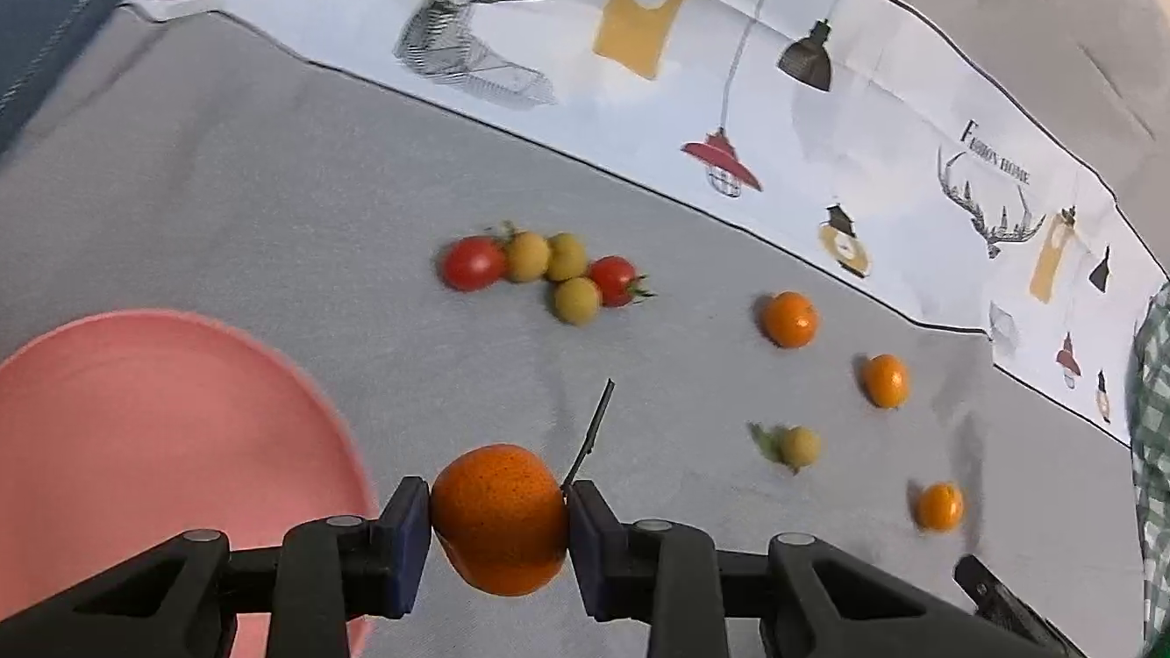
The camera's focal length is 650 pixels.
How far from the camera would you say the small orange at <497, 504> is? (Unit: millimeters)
133
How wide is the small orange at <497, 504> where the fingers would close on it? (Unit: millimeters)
28
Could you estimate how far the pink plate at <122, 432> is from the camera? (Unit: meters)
0.251
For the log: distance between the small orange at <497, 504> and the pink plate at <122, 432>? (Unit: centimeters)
20.4
